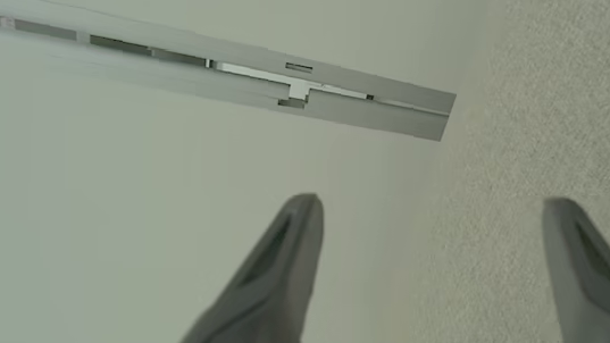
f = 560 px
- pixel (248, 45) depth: 738 millimetres
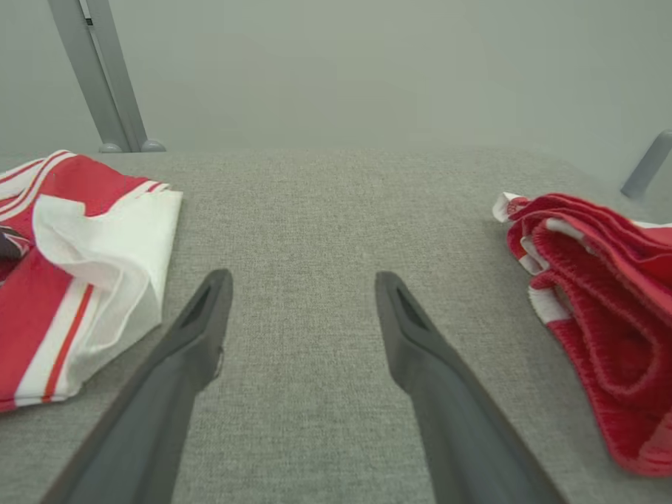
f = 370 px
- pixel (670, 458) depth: 131 millimetres
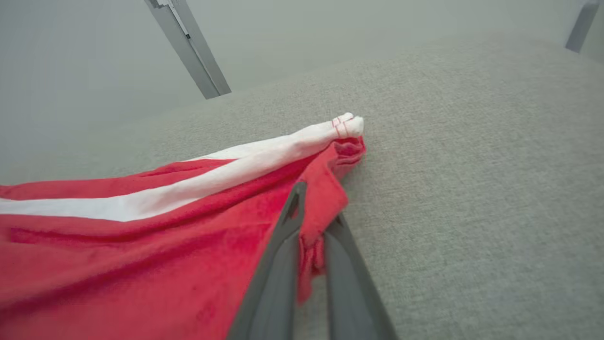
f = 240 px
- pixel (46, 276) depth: 142 millimetres
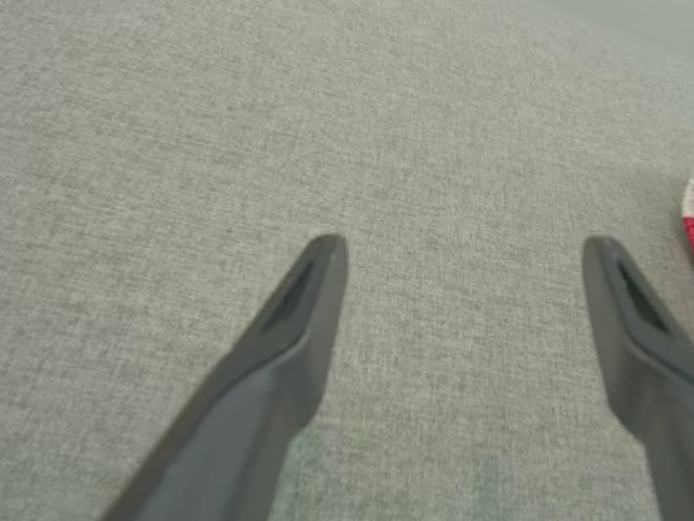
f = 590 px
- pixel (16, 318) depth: 150 millimetres
